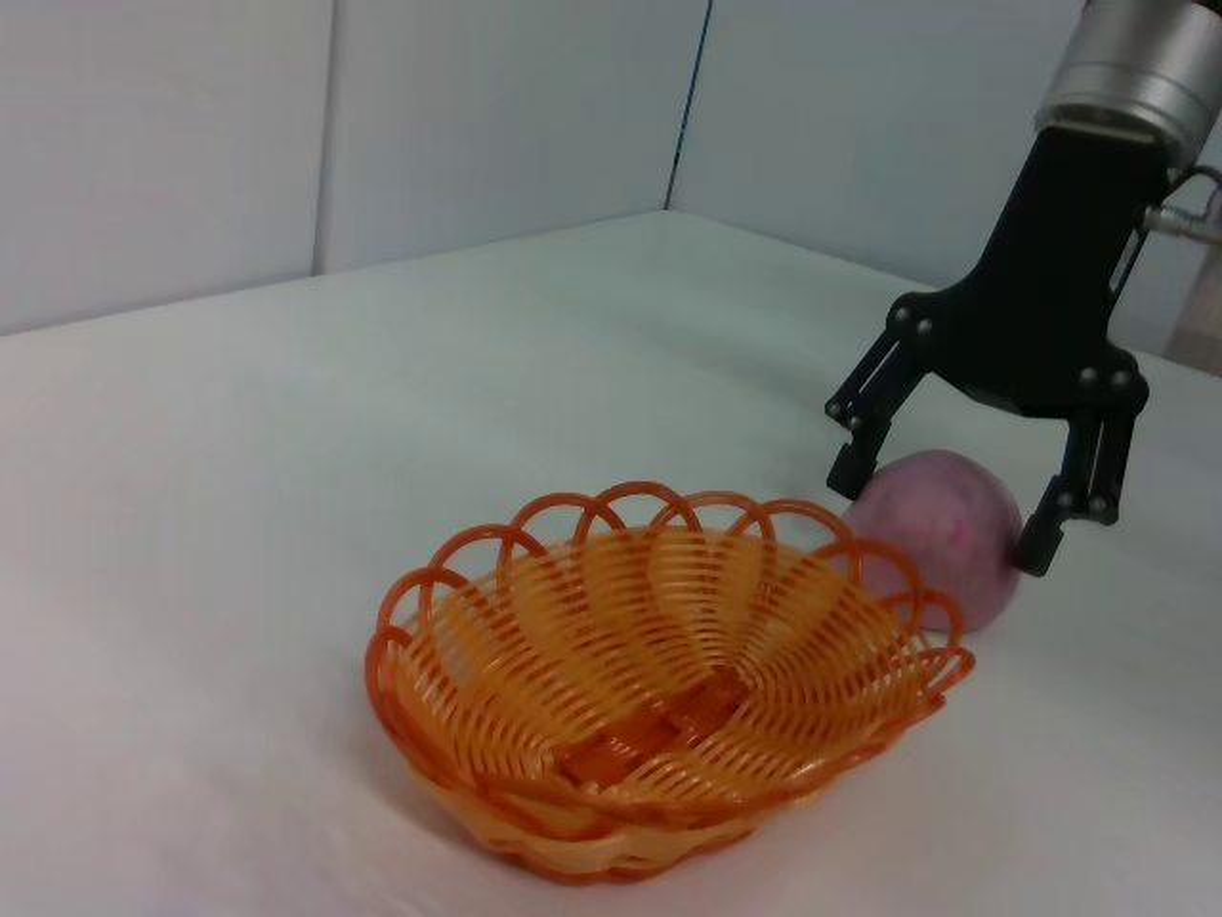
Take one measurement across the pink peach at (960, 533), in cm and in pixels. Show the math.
Physical size: about 5.6 cm
Opposite edges: (885, 468), (1016, 582)
Size in pixels = sqrt((1016 - 885)^2 + (582 - 468)^2) = 174 px
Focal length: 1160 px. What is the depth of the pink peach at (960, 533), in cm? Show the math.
Distance = focal length * physical size / size in pixels = 1160 * 5.6 / 174 = 37.3 cm
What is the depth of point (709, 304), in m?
0.688
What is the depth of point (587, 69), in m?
0.729
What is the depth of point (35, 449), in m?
0.391
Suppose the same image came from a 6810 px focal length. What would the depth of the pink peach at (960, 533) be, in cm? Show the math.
Distance = focal length * physical size / size in pixels = 6810 * 5.6 / 174 = 219.2 cm
